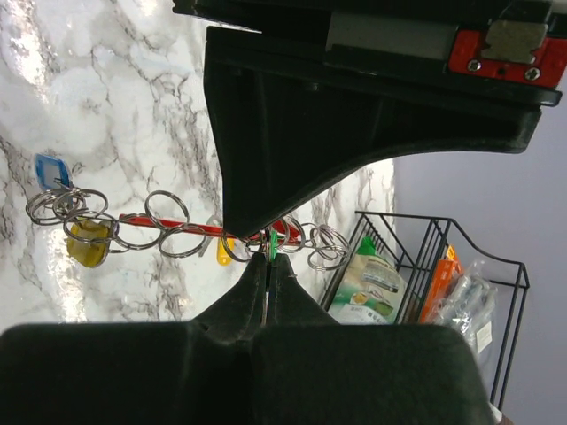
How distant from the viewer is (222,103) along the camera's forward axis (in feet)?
0.415

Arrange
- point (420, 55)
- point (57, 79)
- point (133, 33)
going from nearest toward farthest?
point (420, 55) < point (57, 79) < point (133, 33)

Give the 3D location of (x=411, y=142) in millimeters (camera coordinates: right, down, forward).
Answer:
(33, -19, 92)

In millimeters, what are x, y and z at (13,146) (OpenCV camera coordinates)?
(-231, -58, 292)

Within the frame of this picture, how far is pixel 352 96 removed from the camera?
4.05 inches

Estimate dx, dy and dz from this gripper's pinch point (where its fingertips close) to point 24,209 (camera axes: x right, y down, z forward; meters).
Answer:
(-0.221, -0.024, 0.150)

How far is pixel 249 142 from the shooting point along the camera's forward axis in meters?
0.134

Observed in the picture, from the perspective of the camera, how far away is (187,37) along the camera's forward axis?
1.299 feet

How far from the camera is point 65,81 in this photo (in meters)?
0.316

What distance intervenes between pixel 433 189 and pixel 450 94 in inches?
25.63

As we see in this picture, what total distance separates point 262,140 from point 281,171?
13 mm

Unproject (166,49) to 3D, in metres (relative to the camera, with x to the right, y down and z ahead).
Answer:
(-0.132, -0.182, 0.380)

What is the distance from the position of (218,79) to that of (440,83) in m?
0.076

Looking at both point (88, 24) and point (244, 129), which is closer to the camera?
point (244, 129)

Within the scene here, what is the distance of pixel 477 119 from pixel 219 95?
84 mm

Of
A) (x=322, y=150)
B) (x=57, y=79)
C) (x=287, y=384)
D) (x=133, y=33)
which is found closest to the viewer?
(x=287, y=384)

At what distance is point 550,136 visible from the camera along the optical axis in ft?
1.751

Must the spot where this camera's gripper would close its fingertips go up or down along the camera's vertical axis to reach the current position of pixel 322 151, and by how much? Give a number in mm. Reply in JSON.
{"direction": "up", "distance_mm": 41}

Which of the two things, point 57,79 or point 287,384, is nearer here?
point 287,384

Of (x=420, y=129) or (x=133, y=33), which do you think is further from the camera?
(x=133, y=33)

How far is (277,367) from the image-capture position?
3.1 cm

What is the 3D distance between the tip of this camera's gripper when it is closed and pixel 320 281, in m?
0.439

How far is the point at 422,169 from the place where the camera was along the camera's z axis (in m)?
0.688

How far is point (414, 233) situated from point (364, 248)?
168mm

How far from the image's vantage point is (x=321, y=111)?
111mm

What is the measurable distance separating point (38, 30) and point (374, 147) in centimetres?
34.4

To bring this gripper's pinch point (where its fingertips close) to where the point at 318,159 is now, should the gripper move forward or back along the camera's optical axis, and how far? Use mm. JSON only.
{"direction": "back", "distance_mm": 30}
